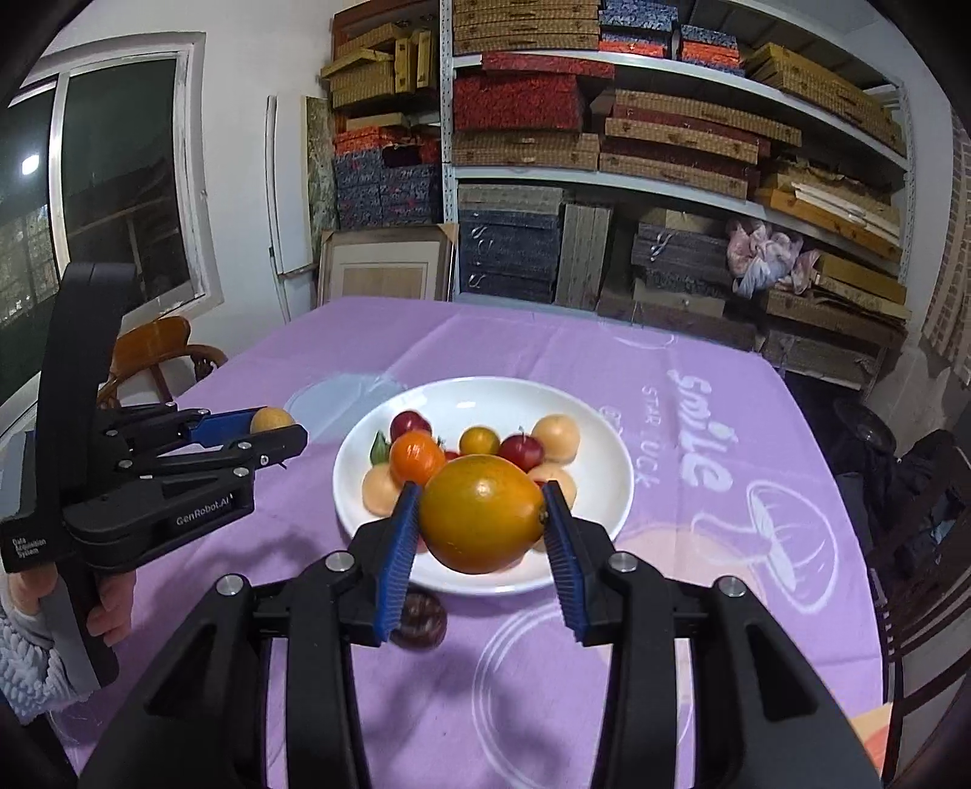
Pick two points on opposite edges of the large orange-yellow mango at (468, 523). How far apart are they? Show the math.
True size ≈ 3.8 cm
Edge pixels: (434, 557), (524, 471)
Size in the image = √((524 - 434)² + (557 - 471)²) = 124 px
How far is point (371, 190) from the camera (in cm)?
141.6
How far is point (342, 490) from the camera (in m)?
0.282
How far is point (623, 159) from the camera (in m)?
0.980
